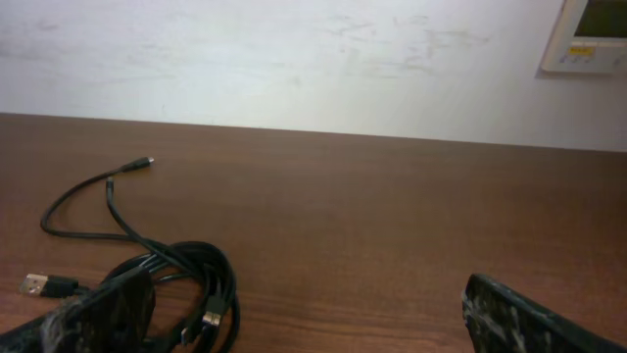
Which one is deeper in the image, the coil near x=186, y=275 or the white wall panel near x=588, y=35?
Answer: The white wall panel.
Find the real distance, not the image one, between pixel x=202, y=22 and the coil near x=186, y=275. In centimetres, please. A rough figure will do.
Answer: Roughly 45 centimetres.
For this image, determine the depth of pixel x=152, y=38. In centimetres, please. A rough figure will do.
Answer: Roughly 58 centimetres.
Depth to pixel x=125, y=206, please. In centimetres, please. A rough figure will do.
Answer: Roughly 41 centimetres.
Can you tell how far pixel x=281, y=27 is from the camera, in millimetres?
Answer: Roughly 553 millimetres.
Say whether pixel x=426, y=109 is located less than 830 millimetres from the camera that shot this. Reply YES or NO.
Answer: YES.
